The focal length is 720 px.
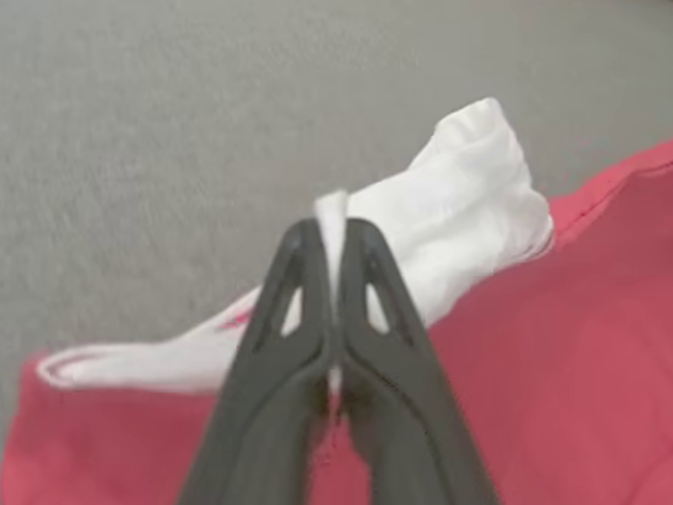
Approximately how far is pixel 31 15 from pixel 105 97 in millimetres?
59

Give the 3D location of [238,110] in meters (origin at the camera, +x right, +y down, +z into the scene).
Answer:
(-0.044, -0.064, 0.316)

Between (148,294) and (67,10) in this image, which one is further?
(67,10)

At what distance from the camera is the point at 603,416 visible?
31.4 centimetres

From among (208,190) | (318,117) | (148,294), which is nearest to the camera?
(148,294)

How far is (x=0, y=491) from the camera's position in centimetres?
20.1

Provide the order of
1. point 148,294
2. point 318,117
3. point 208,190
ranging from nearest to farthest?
point 148,294, point 208,190, point 318,117

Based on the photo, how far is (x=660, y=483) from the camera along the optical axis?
0.305 metres

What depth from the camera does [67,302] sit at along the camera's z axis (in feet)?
0.775

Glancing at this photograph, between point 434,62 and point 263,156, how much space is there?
15.1cm

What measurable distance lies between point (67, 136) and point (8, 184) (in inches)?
1.28

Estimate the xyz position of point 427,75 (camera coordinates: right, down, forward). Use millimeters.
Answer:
(51, -100, 396)

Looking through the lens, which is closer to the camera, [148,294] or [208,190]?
[148,294]

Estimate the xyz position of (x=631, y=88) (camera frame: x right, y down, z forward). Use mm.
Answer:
(207, -116, 495)

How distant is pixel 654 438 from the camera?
1.052 ft

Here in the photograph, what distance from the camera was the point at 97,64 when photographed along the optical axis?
298 mm

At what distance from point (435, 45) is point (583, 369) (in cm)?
20.7

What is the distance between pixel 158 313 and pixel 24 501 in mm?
71

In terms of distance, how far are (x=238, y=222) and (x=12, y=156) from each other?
0.086 m

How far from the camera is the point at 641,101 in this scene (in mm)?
490

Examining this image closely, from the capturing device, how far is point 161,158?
0.282 m

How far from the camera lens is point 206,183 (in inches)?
11.20
